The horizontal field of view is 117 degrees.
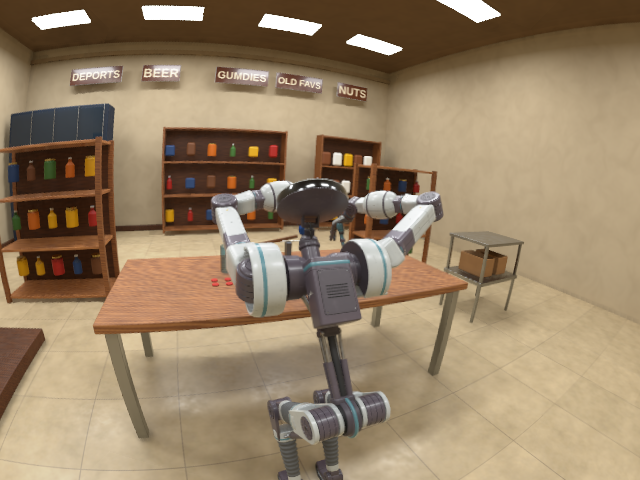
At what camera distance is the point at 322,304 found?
87.6 cm

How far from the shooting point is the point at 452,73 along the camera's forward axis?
18.539 ft

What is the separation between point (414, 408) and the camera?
178.9 cm

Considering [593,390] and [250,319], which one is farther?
[593,390]

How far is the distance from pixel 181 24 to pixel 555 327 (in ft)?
25.275

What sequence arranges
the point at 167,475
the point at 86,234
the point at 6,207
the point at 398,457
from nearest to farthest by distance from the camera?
the point at 167,475
the point at 398,457
the point at 86,234
the point at 6,207

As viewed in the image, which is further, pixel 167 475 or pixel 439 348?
pixel 439 348

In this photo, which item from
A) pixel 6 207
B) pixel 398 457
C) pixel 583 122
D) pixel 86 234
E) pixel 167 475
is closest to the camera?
pixel 167 475

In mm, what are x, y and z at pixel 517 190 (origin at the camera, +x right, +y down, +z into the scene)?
(3414, -856, 4615)

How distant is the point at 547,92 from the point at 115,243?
667.5 cm

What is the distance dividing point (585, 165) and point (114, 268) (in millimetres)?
6633

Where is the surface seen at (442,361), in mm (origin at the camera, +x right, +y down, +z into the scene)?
(1016, 1008, 2324)

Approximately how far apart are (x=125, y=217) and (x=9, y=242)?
277.9 cm

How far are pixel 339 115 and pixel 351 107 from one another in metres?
0.422

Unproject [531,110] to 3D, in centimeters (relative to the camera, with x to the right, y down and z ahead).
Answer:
(357.4, -218.9, 412.4)

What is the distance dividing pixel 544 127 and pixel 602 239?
2.018 m

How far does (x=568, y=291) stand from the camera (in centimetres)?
374.1

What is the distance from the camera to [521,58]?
4062 millimetres

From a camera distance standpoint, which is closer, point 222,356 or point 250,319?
point 250,319

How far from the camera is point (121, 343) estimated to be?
1219mm

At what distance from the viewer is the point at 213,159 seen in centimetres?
617.4

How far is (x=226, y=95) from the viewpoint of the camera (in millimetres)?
6265

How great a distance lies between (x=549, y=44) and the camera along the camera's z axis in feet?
11.401
